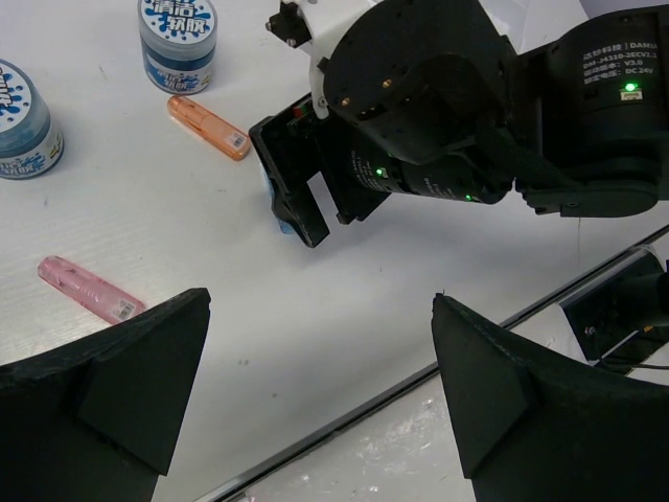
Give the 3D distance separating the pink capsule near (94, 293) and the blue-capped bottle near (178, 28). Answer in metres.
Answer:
0.23 m
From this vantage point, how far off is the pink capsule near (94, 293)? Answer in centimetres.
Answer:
32 cm
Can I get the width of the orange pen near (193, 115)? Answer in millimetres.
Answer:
25 mm
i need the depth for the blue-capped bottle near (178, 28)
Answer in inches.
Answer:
13 in
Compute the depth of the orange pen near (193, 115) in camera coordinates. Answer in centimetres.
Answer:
38 cm
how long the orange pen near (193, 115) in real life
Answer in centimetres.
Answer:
9 cm
